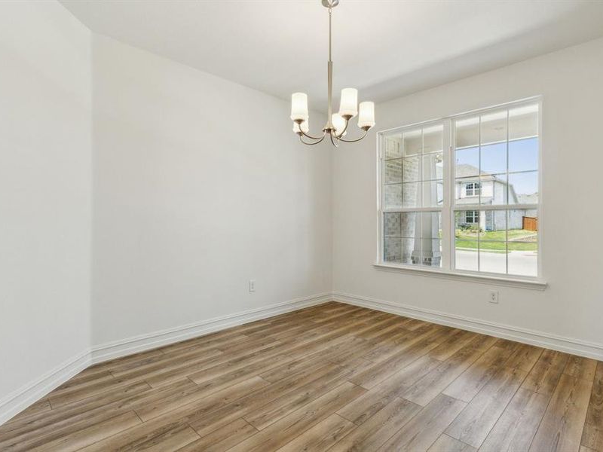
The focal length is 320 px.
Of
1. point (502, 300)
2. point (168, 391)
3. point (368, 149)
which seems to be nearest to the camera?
point (168, 391)

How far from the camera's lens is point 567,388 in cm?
222

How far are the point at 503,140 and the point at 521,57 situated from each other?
0.77 metres

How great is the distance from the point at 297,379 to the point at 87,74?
296 cm

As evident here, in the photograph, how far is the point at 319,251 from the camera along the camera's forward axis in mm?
4619

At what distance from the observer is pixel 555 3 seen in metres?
2.27

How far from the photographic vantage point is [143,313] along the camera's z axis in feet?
9.62

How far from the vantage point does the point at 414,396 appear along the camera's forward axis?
213 cm

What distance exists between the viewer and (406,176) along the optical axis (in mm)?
4119

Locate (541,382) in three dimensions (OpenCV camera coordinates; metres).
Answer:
(1.75, 1.14, 2.31)

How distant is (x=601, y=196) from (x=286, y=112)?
11.0 feet

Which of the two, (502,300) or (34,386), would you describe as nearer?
(34,386)

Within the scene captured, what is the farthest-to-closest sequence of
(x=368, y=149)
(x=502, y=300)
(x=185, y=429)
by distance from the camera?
(x=368, y=149)
(x=502, y=300)
(x=185, y=429)

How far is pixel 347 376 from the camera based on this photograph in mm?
2415

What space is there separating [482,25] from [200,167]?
9.21 feet

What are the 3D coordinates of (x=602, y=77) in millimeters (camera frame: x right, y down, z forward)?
(2580, -1268, 2699)

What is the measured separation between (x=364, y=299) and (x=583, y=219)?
253 centimetres

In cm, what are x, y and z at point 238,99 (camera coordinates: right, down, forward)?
(-72, -146, 366)

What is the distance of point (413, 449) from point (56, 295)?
2519 millimetres

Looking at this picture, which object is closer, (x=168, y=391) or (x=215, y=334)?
(x=168, y=391)

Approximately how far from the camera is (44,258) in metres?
2.21

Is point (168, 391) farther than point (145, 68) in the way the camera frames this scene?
No

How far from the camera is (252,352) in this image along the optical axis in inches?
113
